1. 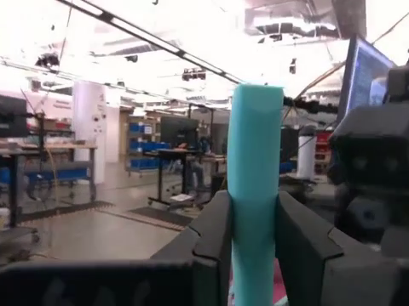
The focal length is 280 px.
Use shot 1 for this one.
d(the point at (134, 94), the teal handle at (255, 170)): 6.3 m
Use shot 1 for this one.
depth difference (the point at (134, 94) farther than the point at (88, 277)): 6.1 m
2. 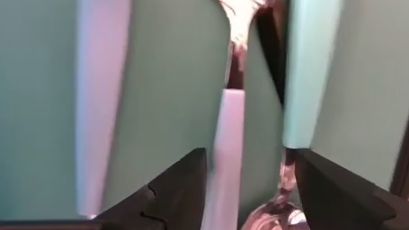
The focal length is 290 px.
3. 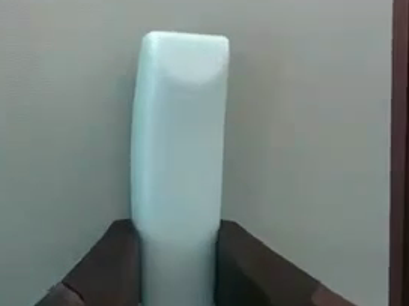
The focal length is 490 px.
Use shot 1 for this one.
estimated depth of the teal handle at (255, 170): 0.1 m
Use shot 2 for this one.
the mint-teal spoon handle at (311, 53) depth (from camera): 0.1 m
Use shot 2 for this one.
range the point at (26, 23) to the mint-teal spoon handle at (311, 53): 0.1 m
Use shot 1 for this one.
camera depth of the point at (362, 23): 3.5 m
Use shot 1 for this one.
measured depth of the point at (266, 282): 0.1 m
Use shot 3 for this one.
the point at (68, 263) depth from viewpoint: 0.1 m
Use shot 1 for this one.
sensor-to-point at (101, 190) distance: 5.4 m
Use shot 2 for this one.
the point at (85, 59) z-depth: 0.1 m
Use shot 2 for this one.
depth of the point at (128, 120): 0.1 m
